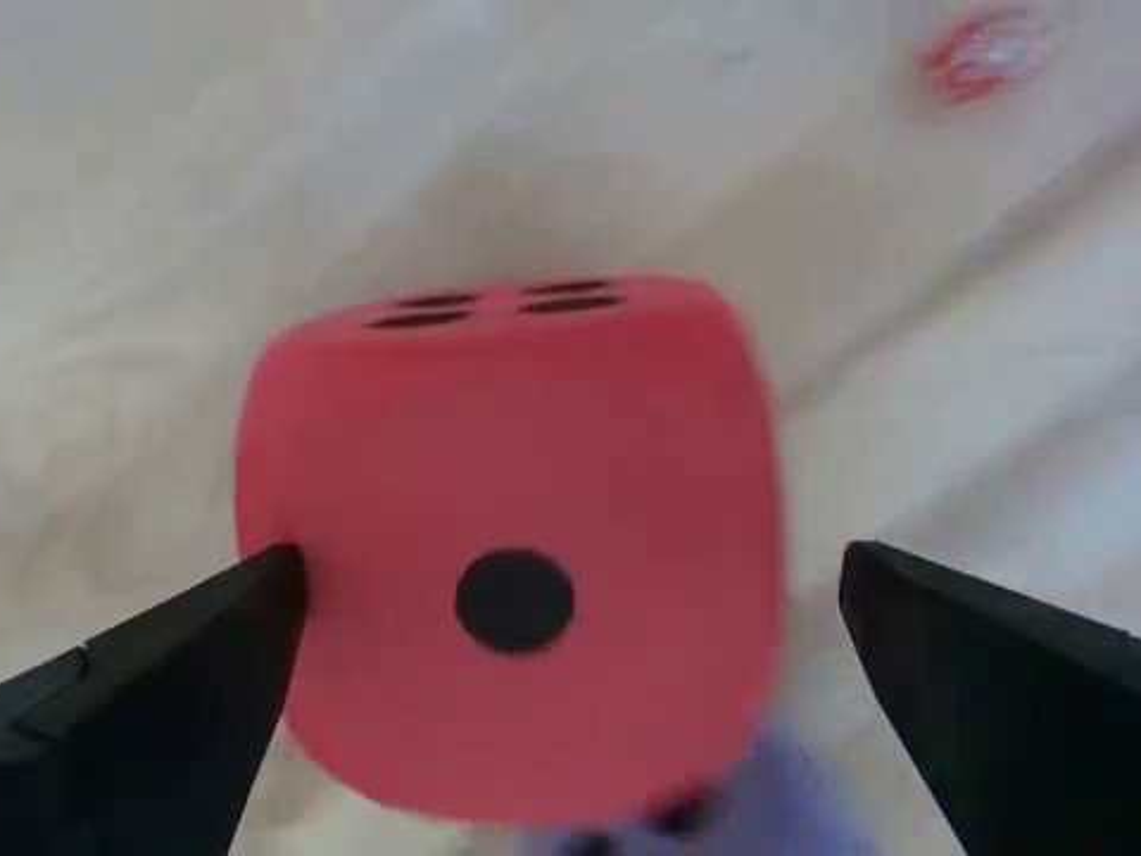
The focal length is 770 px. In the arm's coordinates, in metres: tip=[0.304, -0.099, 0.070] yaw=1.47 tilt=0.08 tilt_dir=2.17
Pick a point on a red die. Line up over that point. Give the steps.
Red die: at (512, 583)
Going straight down, the gripper lands at: (571, 570)
Offset right in the image ≈ -0.009 m
Offset up in the image ≈ 0.003 m
Image right, in the arm's axes = (cos(yaw), sin(yaw)) = (cos(1.47), sin(1.47)) = (0.101, 0.995)
Image up, in the arm's axes = (-sin(yaw), cos(yaw)) = (-0.995, 0.101)
Move = offset right × image right + offset up × image up = -0.009 × (0.101, 0.995) + 0.003 × (-0.995, 0.101) = (-0.004, -0.009) m
Target = tip + move = (0.304, -0.099) + (-0.004, -0.009) = (0.300, -0.108) m
Distance to move = √((-0.004)² + (-0.009)²) = 0.010 m
Lined up to begin with (within 0.02 m)? 0.010 < 0.02, so yes
